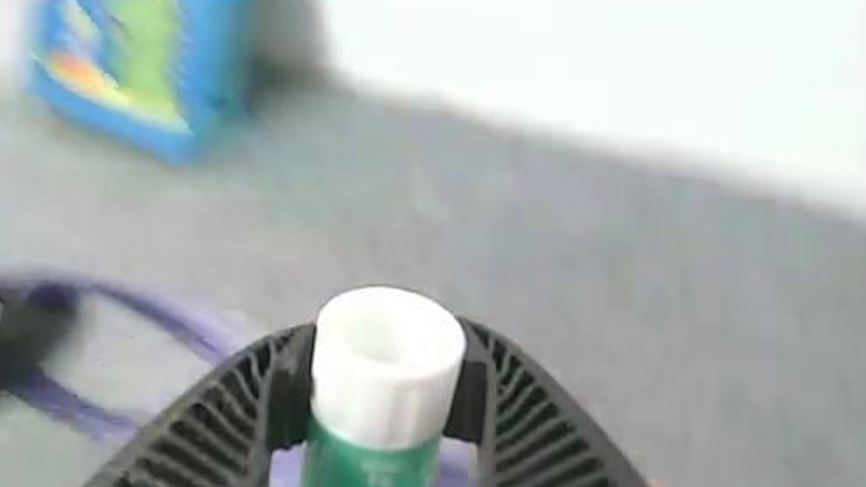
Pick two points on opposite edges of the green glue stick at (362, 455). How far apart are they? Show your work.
Physical size ≈ 2.0 cm
Edge pixels: (305, 448), (437, 465)
Apparent size = √((437 - 305)² + (465 - 448)²) = 133 px
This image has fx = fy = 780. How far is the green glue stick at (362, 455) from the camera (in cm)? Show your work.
Distance from the camera = focal length × physical size / apparent size = 780 × 2.0 / 133 = 11.7 cm
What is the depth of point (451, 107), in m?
0.628
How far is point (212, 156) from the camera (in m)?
0.609
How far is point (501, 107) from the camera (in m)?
0.603
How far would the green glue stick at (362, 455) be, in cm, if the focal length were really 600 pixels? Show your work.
Distance from the camera = focal length × physical size / apparent size = 600 × 2.0 / 133 = 9.0 cm
